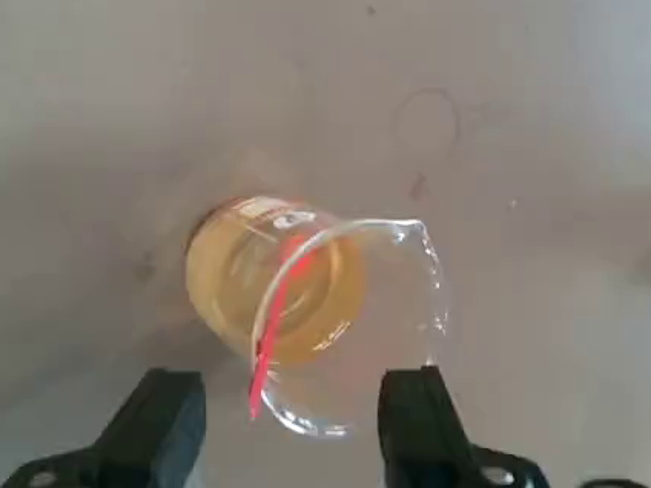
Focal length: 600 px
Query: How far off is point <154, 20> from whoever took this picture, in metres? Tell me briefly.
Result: The photo places point <154, 20> at a depth of 0.241 m.
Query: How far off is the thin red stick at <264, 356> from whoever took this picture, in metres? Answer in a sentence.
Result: The photo places the thin red stick at <264, 356> at a depth of 0.188 m.
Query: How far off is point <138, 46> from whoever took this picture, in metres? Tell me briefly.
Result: The photo places point <138, 46> at a depth of 0.241 m.
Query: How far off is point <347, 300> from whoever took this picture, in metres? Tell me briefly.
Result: The photo places point <347, 300> at a depth of 0.264 m.
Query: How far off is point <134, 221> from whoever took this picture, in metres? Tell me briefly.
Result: The photo places point <134, 221> at a depth of 0.257 m.
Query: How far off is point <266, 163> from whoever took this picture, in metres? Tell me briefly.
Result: The photo places point <266, 163> at a depth of 0.278 m.
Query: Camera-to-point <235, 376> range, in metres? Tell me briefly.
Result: The distance from the camera to point <235, 376> is 0.297 m.
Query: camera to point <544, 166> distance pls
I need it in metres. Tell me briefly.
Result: The camera depth at point <544, 166> is 0.363 m.
